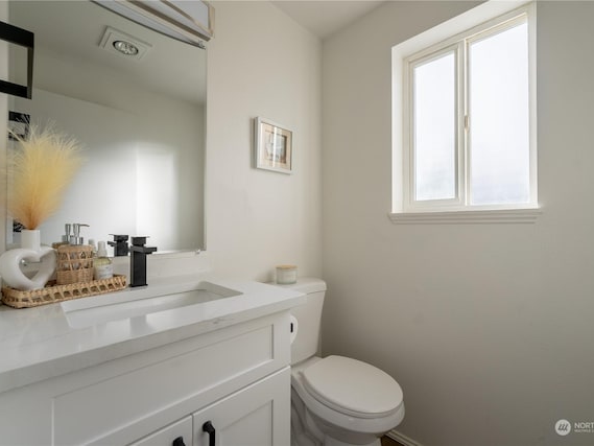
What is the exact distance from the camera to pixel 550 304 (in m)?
1.04

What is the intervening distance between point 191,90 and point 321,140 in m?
0.88

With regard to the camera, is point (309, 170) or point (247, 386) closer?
point (247, 386)

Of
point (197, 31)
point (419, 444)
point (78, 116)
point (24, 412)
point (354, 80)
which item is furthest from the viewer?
point (354, 80)

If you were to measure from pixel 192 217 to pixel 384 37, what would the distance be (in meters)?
1.39

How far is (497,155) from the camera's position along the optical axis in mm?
1267

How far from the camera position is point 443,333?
1304 millimetres

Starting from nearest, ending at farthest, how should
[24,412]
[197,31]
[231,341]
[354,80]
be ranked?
1. [24,412]
2. [231,341]
3. [197,31]
4. [354,80]

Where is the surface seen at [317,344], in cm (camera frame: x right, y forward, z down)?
(12, 153, 67)

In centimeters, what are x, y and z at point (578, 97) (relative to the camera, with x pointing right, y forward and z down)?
(101, 99, -45)

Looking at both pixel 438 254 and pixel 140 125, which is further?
pixel 438 254

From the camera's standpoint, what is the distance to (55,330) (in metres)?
0.57

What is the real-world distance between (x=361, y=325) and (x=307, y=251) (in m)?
0.53

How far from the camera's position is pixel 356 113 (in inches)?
64.7

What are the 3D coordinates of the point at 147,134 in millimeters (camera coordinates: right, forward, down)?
(-580, 1086, -345)

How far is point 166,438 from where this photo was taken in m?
0.61

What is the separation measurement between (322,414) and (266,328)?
20.3 inches

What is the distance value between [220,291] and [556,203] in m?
1.29

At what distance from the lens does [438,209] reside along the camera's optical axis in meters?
1.42

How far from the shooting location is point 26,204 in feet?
2.56

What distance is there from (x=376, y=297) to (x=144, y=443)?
123 centimetres

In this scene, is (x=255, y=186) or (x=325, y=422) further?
(x=255, y=186)

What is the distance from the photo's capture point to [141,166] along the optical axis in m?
1.07
